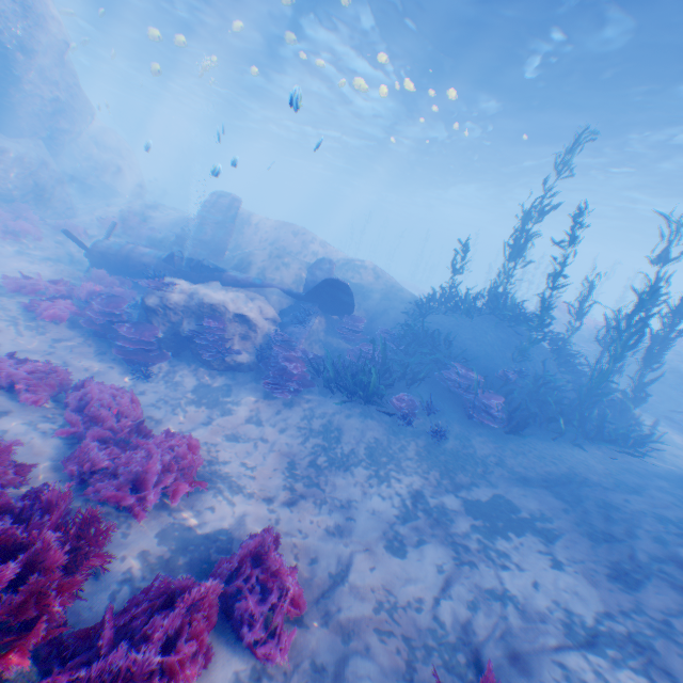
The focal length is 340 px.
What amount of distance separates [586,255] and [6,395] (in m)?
80.9

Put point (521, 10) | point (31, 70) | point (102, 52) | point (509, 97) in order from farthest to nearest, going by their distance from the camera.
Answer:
point (102, 52) > point (509, 97) > point (31, 70) > point (521, 10)

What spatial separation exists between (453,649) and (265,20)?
25.2m

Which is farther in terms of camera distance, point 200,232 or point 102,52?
point 102,52

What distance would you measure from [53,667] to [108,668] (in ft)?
1.73

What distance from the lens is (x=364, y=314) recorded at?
1445 cm

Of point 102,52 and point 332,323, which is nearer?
point 332,323

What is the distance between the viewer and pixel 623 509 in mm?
6543

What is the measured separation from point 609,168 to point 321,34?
2058 cm

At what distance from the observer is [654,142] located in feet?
60.6

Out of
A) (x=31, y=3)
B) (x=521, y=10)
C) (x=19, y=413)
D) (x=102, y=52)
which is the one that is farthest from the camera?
(x=102, y=52)

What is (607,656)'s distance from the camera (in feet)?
13.2

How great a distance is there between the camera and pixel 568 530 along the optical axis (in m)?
6.10

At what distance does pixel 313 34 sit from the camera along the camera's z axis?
701 inches

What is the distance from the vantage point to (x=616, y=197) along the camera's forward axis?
2881cm

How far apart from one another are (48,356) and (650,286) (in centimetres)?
1583

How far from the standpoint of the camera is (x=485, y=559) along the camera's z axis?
553 centimetres

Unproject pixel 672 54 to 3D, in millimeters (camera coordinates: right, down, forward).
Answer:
(11955, -10338, 12320)

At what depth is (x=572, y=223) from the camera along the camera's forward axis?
1024cm

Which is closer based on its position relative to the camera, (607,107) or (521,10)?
(521,10)

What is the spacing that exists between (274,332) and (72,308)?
581cm

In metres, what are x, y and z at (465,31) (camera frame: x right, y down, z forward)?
(5.19, -12.93, 14.24)

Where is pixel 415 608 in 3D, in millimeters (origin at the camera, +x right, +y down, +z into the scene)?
(1015, 3657, 4672)
